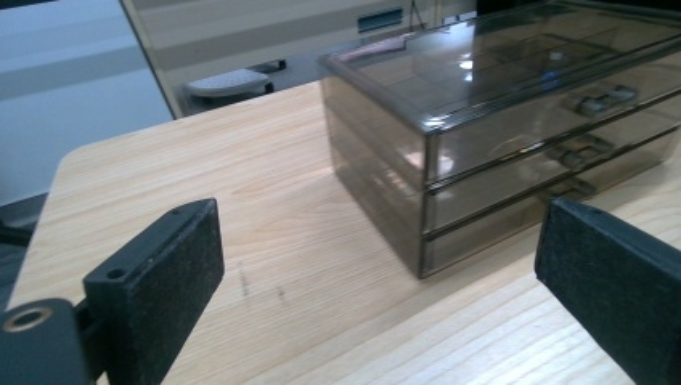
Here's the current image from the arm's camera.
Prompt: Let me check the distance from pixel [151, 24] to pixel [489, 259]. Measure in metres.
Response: 1.259 m

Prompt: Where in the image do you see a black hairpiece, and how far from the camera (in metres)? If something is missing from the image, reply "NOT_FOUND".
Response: NOT_FOUND

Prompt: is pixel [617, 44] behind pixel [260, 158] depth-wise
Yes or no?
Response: No

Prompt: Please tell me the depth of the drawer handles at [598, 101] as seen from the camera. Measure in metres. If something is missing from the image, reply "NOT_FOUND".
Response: 0.185 m

